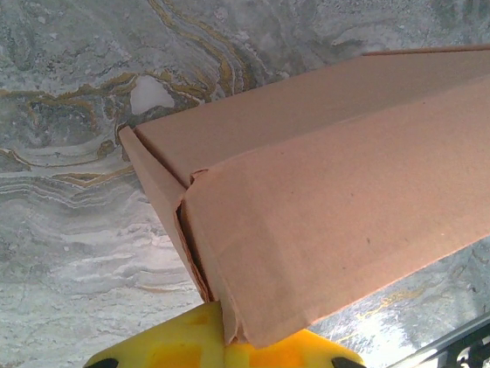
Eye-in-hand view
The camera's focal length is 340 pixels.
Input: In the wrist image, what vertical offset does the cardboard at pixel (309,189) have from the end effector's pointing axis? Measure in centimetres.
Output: I'd say 3.8 cm up.
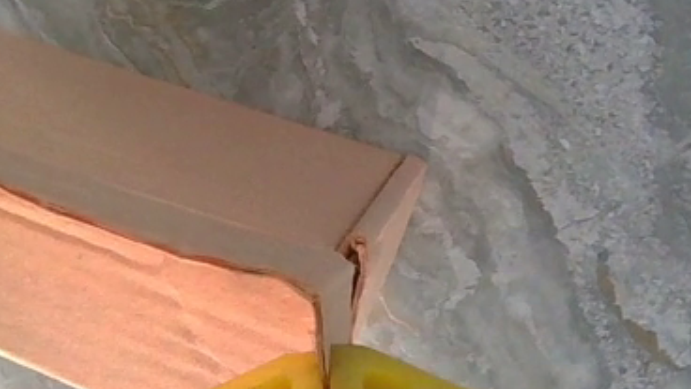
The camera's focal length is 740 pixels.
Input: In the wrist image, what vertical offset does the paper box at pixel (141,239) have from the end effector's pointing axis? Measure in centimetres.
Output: I'd say 1.0 cm up.
